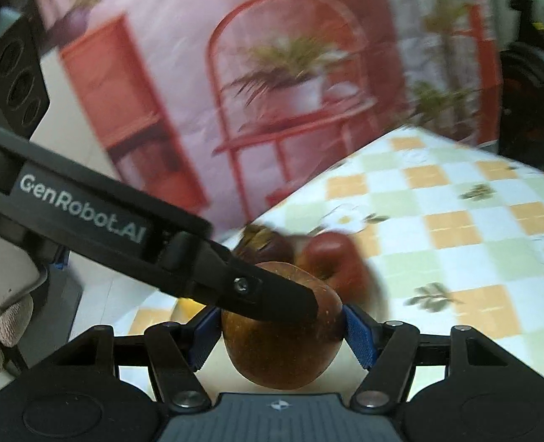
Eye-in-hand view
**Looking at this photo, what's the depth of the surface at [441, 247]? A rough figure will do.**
approximately 27 cm

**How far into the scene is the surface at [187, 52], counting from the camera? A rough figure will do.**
approximately 64 cm

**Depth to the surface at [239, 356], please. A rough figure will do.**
approximately 12 cm

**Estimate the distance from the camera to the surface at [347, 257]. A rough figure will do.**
approximately 22 cm

